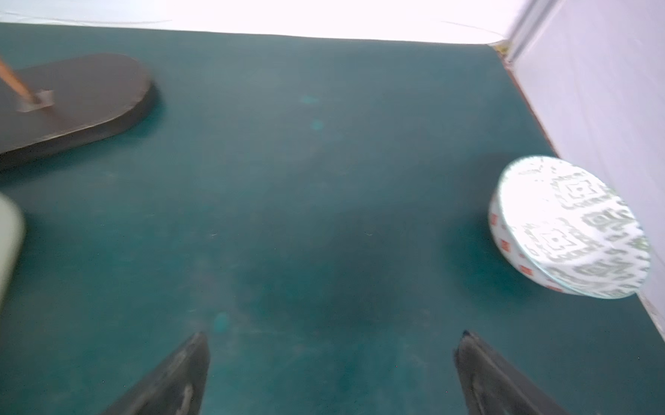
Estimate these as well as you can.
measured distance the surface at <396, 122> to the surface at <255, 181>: 19 centimetres
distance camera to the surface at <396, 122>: 33 centimetres
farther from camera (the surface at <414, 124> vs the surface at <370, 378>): the surface at <414, 124>
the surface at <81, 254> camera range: 22 centimetres
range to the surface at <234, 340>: 20 centimetres
